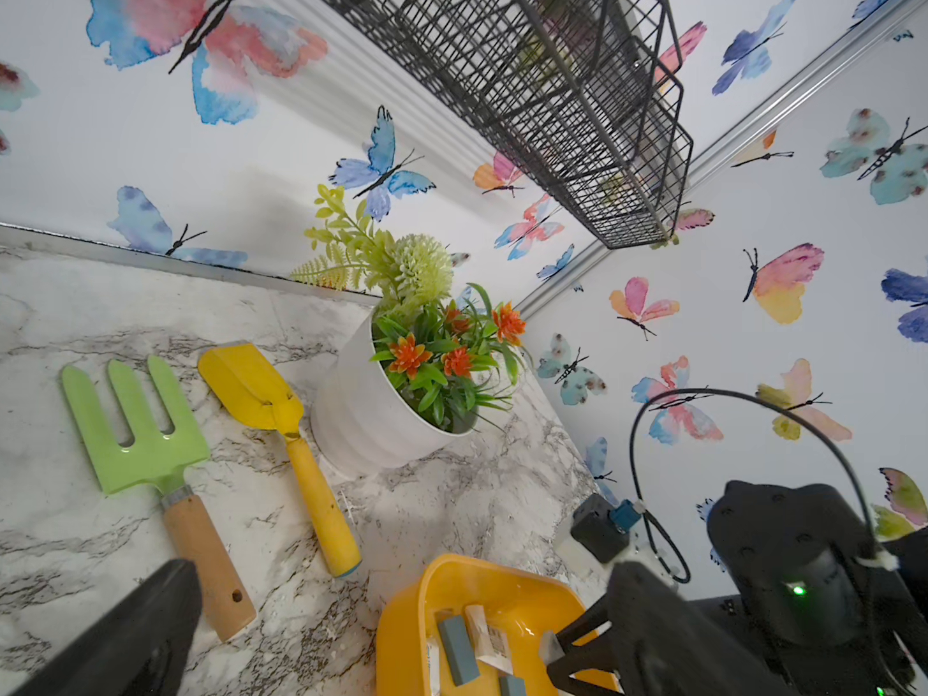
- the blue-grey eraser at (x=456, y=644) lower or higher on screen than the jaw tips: Lower.
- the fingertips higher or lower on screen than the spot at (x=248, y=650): Higher.
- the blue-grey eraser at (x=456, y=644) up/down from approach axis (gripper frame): Down: 29.9 centimetres.
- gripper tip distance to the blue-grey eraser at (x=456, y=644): 33.9 centimetres.
